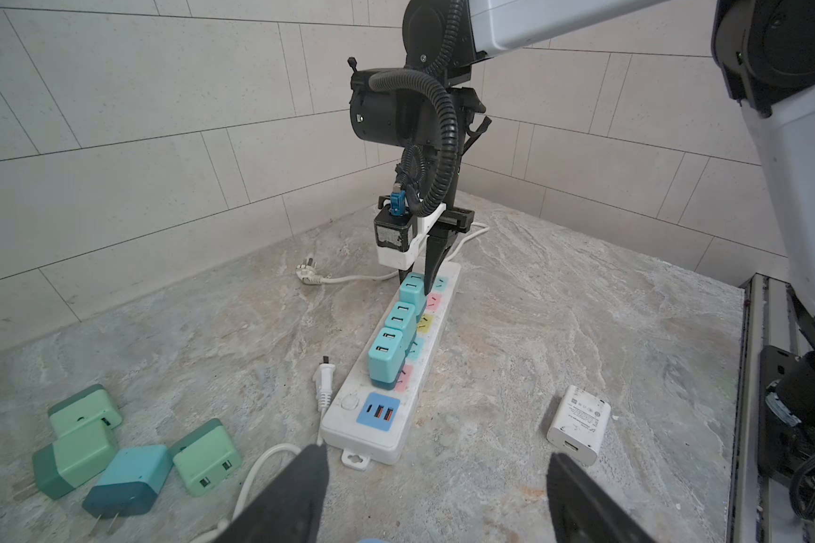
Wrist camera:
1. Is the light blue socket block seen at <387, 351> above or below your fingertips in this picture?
above
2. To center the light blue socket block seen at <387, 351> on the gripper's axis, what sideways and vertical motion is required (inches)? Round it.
left 2 in and down 5 in
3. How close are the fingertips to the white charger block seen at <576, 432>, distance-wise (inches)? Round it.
10 in
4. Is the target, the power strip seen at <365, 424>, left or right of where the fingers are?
left
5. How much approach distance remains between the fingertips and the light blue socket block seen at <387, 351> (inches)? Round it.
7 in
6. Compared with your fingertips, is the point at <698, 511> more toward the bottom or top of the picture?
bottom
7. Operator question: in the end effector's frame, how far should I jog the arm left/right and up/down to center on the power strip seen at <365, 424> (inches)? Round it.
left 3 in and down 7 in
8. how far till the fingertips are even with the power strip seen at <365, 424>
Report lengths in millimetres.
145 mm
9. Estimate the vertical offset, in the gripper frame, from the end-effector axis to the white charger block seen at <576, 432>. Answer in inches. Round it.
down 7 in
